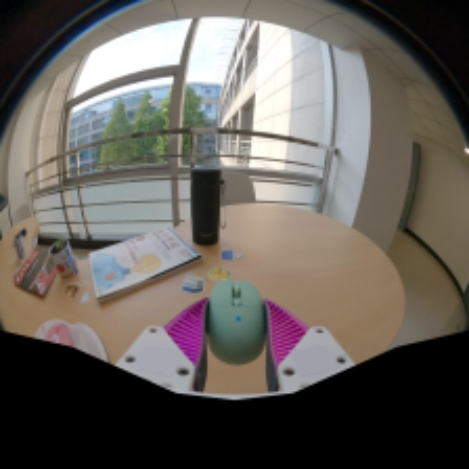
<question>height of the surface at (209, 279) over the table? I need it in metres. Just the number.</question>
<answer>0.000</answer>
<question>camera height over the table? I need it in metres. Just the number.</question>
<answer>0.283</answer>
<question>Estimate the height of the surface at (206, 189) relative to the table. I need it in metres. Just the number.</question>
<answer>0.164</answer>
